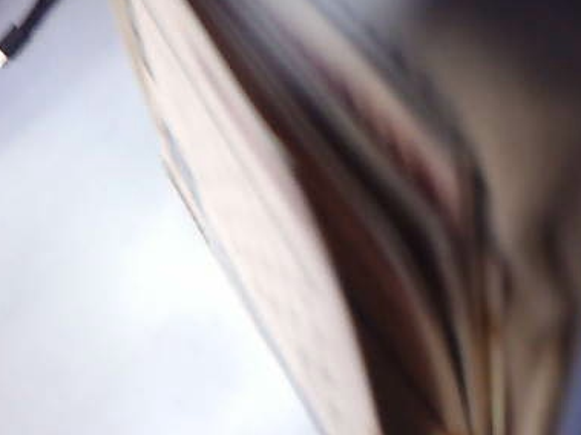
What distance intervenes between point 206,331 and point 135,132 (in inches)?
4.31

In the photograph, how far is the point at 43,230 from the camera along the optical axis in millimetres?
303

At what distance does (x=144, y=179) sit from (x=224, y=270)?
67 mm

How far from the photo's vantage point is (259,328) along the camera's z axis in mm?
217

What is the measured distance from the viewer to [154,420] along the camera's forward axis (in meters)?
0.223

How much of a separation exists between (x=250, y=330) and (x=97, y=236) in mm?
94

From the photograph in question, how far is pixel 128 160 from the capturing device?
29.4 centimetres

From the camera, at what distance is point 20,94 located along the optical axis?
0.370 metres

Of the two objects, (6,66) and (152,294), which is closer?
(152,294)

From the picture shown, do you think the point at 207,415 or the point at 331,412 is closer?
the point at 331,412

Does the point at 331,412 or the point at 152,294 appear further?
the point at 152,294

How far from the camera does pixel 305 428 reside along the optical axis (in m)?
0.193

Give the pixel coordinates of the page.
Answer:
[258, 247]

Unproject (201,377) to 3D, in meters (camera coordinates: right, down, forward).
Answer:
(-0.028, 0.050, 0.221)

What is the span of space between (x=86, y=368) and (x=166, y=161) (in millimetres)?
84

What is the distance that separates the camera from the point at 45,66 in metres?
0.369

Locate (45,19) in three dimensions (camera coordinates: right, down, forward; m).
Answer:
(-0.136, -0.111, 0.394)

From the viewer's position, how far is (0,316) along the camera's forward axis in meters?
0.291
